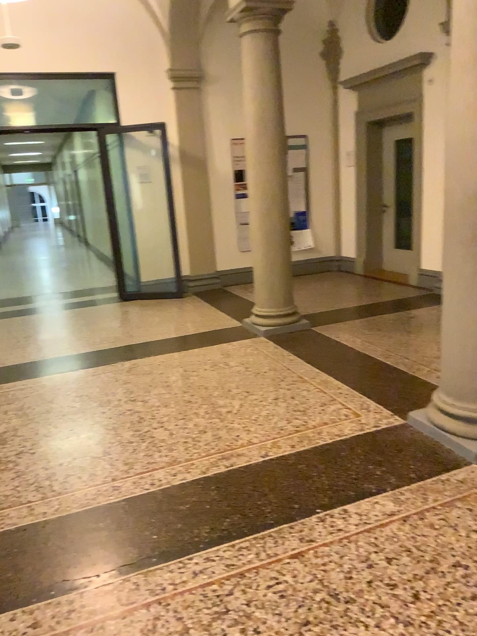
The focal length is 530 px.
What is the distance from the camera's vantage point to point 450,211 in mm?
2654

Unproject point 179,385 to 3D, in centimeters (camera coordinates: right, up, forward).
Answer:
(-44, -56, 400)

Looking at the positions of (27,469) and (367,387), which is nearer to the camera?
(27,469)

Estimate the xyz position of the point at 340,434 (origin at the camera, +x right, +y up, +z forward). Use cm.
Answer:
(60, -72, 305)

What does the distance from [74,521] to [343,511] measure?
123cm

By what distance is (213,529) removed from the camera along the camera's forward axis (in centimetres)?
230

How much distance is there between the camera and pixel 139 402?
12.3ft

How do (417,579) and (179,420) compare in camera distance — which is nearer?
(417,579)

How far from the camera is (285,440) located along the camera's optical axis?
120 inches

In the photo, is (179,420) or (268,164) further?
(268,164)

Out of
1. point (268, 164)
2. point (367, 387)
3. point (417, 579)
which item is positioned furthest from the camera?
point (268, 164)

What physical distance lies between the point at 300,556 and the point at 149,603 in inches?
23.9

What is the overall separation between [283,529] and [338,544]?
0.80ft

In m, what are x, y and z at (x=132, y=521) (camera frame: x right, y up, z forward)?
(-0.48, -0.96, 2.39)

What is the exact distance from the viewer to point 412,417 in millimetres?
3109

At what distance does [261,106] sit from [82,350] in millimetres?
2802

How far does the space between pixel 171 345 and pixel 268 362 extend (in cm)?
107

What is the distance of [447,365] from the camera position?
2.80m

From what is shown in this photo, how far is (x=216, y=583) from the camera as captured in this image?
1.99 m

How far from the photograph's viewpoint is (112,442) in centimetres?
318

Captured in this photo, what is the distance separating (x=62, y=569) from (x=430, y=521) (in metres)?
1.54

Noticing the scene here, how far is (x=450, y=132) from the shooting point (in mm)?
2625

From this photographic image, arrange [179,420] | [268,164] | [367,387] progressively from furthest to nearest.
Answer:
[268,164]
[367,387]
[179,420]
